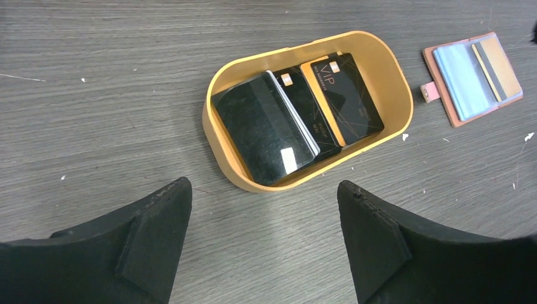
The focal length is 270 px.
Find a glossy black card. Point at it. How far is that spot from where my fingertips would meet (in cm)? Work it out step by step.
Where the fingertips would meet: at (263, 186), depth ~ 14.9 cm
Glossy black card: at (338, 76), depth ~ 26.5 cm
Forward = object depth - fingertip depth = 26.5 - 14.9 = 11.6 cm
Right of the fingertips ~ 7.1 cm
Down from the fingertips ~ -9.3 cm
Distance = sqrt(forward**2 + right**2 + down**2) = sqrt(11.6**2 + 7.1**2 + (-9.3)**2) = 16.5 cm
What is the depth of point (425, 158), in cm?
30.5
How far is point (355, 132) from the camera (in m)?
0.26
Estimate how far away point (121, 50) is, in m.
0.21
